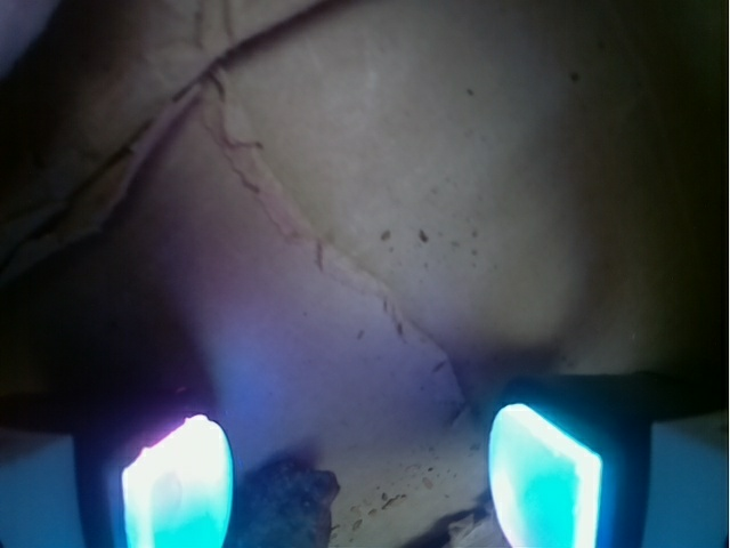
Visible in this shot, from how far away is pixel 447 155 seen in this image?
7.0 centimetres

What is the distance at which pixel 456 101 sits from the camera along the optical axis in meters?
0.07

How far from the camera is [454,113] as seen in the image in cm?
6.9
